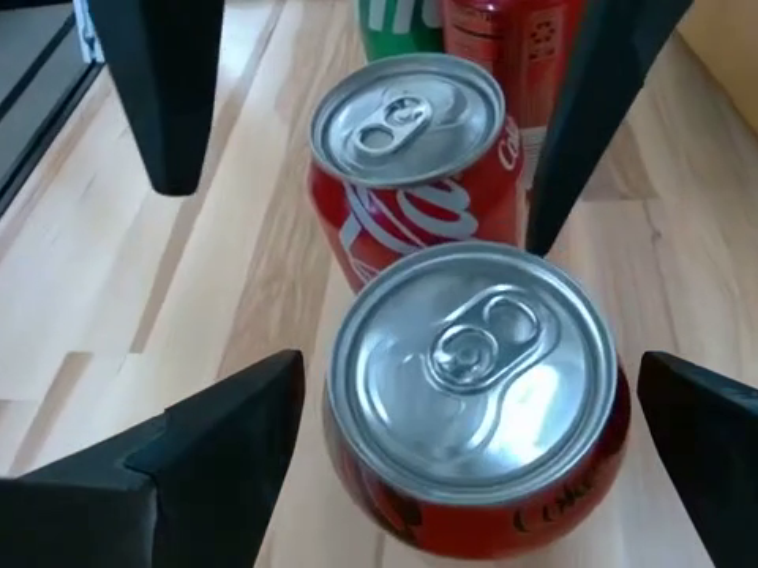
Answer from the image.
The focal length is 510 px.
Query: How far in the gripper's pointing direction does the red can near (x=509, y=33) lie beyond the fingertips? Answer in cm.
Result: 12.8 centimeters.
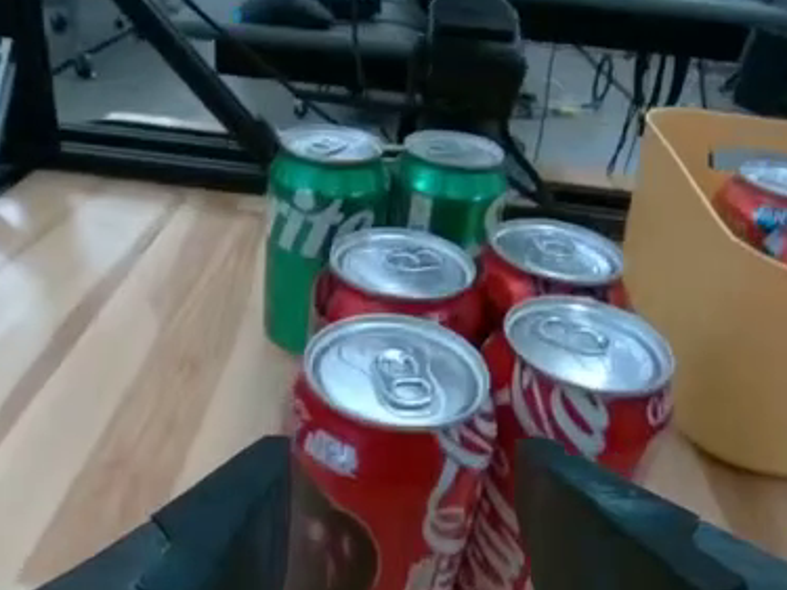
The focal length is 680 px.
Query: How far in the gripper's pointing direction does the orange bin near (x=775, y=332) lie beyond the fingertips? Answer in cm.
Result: 19.7 centimeters.
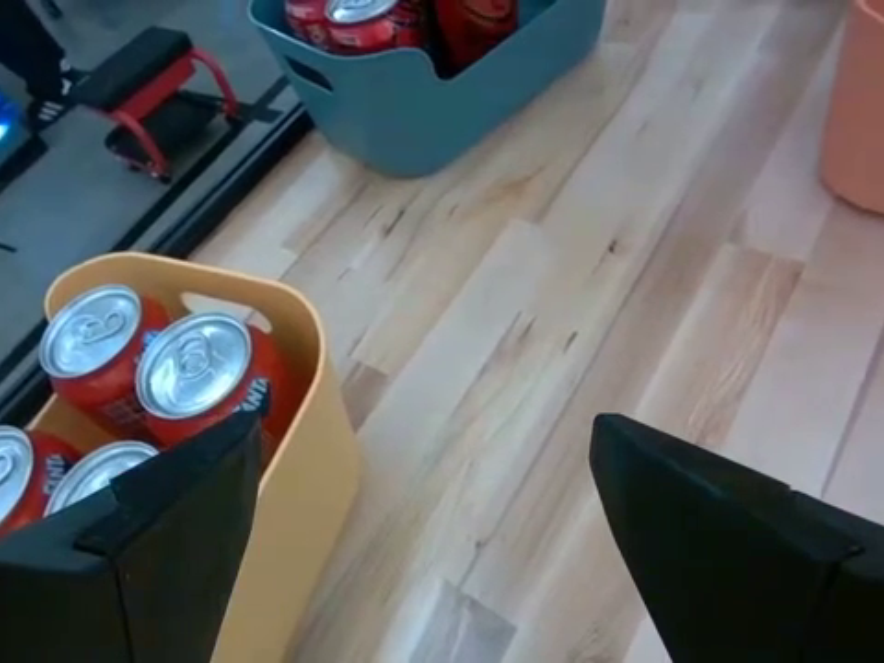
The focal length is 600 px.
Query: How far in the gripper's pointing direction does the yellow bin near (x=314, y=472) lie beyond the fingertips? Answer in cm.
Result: 13.5 centimeters.
